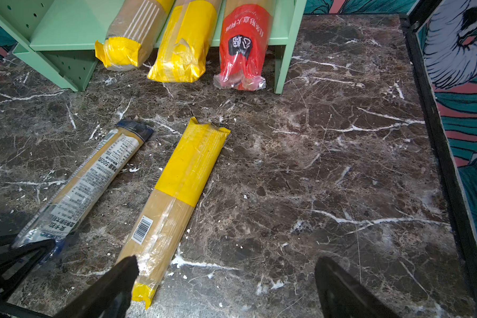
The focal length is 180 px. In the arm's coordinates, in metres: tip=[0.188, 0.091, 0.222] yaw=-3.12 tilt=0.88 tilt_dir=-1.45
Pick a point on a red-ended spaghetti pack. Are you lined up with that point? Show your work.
Red-ended spaghetti pack: at (249, 14)
Going straight down, the gripper lands at: (240, 253)
Error right in the image ≈ 0.032 m
Error up in the image ≈ 0.271 m
Image right, in the arm's axes = (cos(yaw), sin(yaw)) = (cos(-3.12), sin(-3.12)) = (-1.000, -0.022)
Image up, in the arm's axes = (-sin(yaw), cos(yaw)) = (0.022, -1.000)
Move = error right × image right + error up × image up = 0.032 × (-1.000, -0.022) + 0.271 × (0.022, -1.000) = (-0.026, -0.272) m
New position = tip + move = (0.188, 0.091) + (-0.026, -0.272) = (0.162, -0.181) m
Distance to move = √((-0.026)² + (-0.272)²) = 0.273 m
Lined up (within 0.02 m)? 0.273 ≥ 0.02, so no
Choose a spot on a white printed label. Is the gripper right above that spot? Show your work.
White printed label: at (145, 224)
Going straight down, the gripper lands at: (240, 253)
Error right in the image ≈ -0.155 m
Error up in the image ≈ 0.042 m
Image right, in the arm's axes = (cos(yaw), sin(yaw)) = (cos(-3.12), sin(-3.12)) = (-1.000, -0.022)
Image up, in the arm's axes = (-sin(yaw), cos(yaw)) = (0.022, -1.000)
Move = error right × image right + error up × image up = -0.155 × (-1.000, -0.022) + 0.042 × (0.022, -1.000) = (0.156, -0.039) m
New position = tip + move = (0.188, 0.091) + (0.156, -0.039) = (0.344, 0.052) m
Distance to move = √(0.156² + (-0.039)²) = 0.161 m
Lined up (within 0.02 m)? 0.161 ≥ 0.02, so no
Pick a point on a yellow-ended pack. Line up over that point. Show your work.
Yellow-ended pack: at (180, 63)
Going straight down, the gripper lands at: (240, 253)
Error right in the image ≈ -0.064 m
Error up in the image ≈ 0.222 m
Image right, in the arm's axes = (cos(yaw), sin(yaw)) = (cos(-3.12), sin(-3.12)) = (-1.000, -0.022)
Image up, in the arm's axes = (-sin(yaw), cos(yaw)) = (0.022, -1.000)
Move = error right × image right + error up × image up = -0.064 × (-1.000, -0.022) + 0.222 × (0.022, -1.000) = (0.069, -0.221) m
New position = tip + move = (0.188, 0.091) + (0.069, -0.221) = (0.257, -0.130) m
Distance to move = √(0.069² + (-0.221)²) = 0.232 m
Lined up already (within 0.02 m)? 0.232 ≥ 0.02, so no
